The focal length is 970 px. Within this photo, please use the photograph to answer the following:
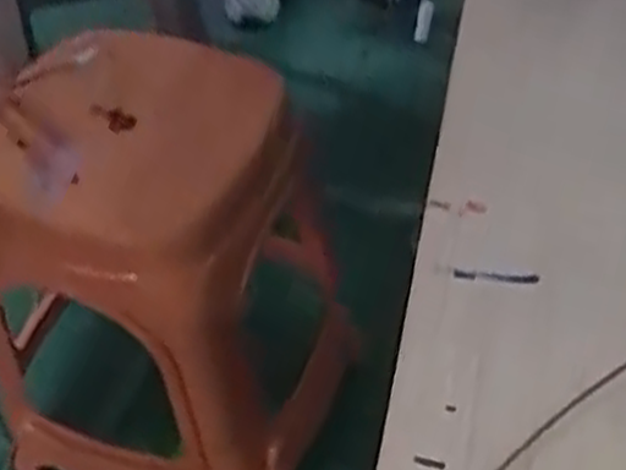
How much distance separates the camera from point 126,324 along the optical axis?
86.6cm

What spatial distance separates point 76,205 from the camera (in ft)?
2.815

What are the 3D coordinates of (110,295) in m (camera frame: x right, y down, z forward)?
(-0.173, 0.052, 0.840)

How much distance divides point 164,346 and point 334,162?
2.206 ft

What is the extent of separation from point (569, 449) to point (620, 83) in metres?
0.332

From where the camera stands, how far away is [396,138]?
56.67 inches

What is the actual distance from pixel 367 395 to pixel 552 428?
2.633ft

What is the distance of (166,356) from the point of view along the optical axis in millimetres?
874

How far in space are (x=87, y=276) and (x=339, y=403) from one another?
1.505 ft

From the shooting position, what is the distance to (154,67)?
37.44 inches

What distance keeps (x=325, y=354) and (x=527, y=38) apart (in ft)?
2.073

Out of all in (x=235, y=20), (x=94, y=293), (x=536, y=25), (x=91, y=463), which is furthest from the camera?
(x=235, y=20)

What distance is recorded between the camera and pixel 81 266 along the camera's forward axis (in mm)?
818

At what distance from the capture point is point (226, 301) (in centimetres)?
88.1

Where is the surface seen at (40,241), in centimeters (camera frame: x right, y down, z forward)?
(-22.5, 0.6, 82.0)

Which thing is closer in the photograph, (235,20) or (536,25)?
(536,25)

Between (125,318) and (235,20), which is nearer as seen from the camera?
(125,318)

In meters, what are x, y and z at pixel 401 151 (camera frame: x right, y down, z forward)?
(0.131, -0.123, 1.424)

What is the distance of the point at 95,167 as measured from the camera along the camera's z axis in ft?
2.898

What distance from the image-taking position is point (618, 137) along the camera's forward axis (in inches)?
26.71

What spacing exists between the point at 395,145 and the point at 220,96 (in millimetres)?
537

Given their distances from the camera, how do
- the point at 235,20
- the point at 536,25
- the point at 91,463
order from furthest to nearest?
the point at 235,20 → the point at 91,463 → the point at 536,25

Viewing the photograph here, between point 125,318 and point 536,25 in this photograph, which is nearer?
point 536,25
